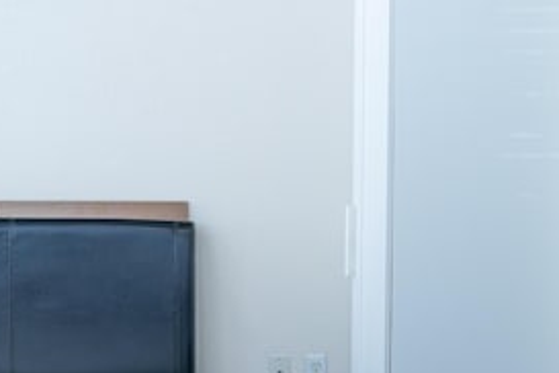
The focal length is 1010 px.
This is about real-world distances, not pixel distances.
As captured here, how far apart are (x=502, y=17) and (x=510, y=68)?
4.8 inches

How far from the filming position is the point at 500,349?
2422 millimetres

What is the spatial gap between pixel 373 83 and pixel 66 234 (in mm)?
1027

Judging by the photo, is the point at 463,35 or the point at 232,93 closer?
the point at 463,35

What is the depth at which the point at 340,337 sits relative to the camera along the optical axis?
10.1ft

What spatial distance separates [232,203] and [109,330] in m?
0.52

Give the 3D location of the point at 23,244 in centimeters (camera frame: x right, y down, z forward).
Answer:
(-73, 17, 298)

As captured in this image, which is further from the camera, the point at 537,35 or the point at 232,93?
the point at 232,93

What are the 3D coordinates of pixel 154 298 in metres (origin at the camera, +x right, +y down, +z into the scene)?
(-0.36, 0.33, 2.98)

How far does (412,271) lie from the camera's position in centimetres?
242

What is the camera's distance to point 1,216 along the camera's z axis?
3.08 metres

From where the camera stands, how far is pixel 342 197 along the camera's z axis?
10.1ft

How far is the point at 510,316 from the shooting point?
242 centimetres

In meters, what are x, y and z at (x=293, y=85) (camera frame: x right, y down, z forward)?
(0.05, -0.30, 3.06)

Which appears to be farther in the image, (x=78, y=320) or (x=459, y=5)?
(x=78, y=320)

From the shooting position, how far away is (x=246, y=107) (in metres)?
3.07

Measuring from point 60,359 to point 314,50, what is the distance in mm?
1169

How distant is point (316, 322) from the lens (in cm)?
309

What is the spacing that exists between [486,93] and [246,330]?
1.14m

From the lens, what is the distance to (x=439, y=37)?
94.1 inches

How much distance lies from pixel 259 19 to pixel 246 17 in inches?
1.4
